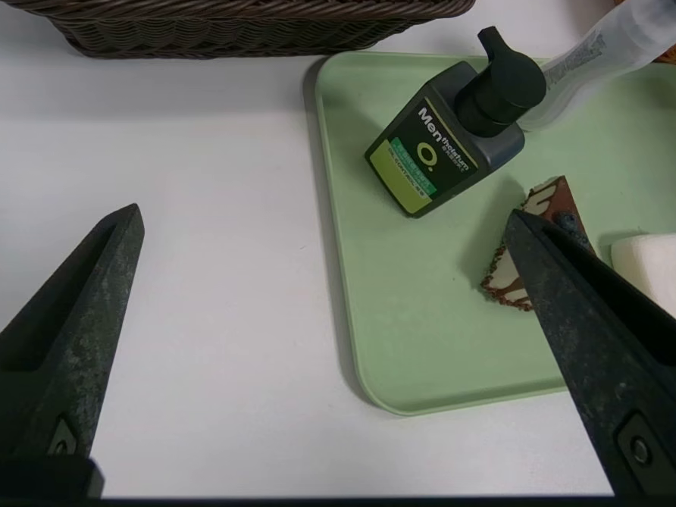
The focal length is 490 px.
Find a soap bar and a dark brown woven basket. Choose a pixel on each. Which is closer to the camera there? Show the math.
Soap bar: at (658, 261), depth ≈ 36.5 cm
Dark brown woven basket: at (132, 9), depth ≈ 25.2 cm
Compare the depths: 25.2 < 36.5
Closer to the camera: dark brown woven basket
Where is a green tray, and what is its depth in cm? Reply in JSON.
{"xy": [452, 352], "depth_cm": 33.9}
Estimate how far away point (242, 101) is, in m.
0.360
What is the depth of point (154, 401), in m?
0.291
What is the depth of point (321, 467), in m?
0.301
